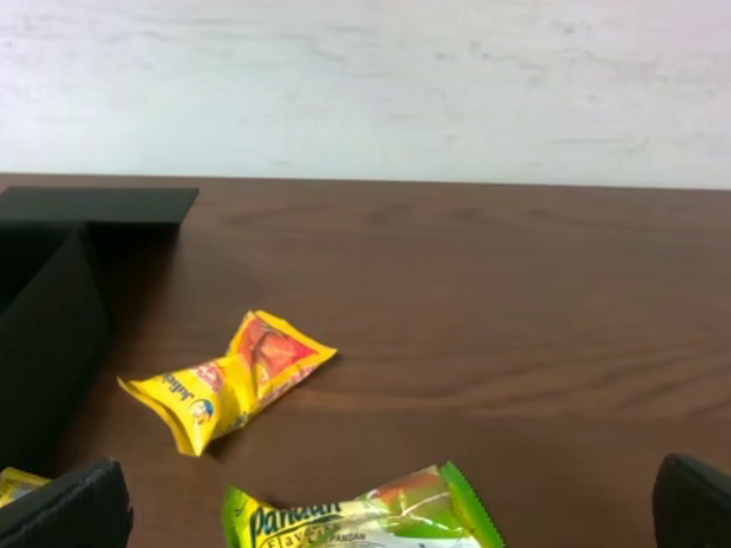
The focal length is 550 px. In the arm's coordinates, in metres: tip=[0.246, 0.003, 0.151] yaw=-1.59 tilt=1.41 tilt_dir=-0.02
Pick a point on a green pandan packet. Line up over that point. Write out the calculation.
Green pandan packet: at (352, 535)
Where the gripper would land: below the picture
Error right in the picture ≈ -0.013 m
Error up in the picture ≈ 0.084 m
Picture right, in the arm's axes = (cos(yaw), sin(yaw)) = (cos(-1.59), sin(-1.59)) = (-0.019, -1.000)
Picture up, in the arm's axes = (-sin(yaw), cos(yaw)) = (1.000, -0.019)
Move = error right · picture right + error up · picture up = -0.013 · (-0.019, -1.000) + 0.084 · (1.000, -0.019) = (0.084, 0.011) m
Target = tip + move = (0.246, 0.003) + (0.084, 0.011) = (0.330, 0.014) m
Distance to move = √(0.084² + 0.011²) = 0.085 m
Lined up to begin with (within 0.02 m)? 0.085 ≥ 0.02, so no
